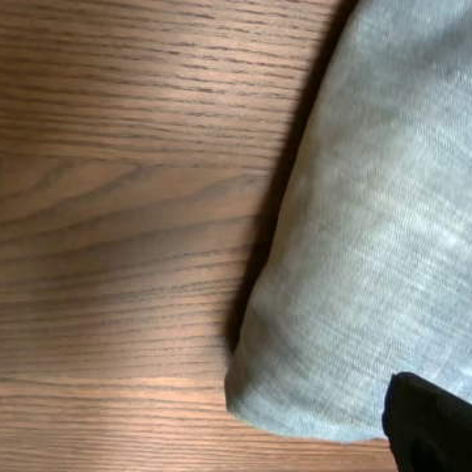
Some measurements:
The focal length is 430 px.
In image terms, is the denim seen at [429, 279] left of the end effector? no
How far ahead of the fingertips is the denim seen at [429, 279], measured along the gripper's pointing direction? I need it in centimetres. Tell me briefly. Looks like 9.4 cm.
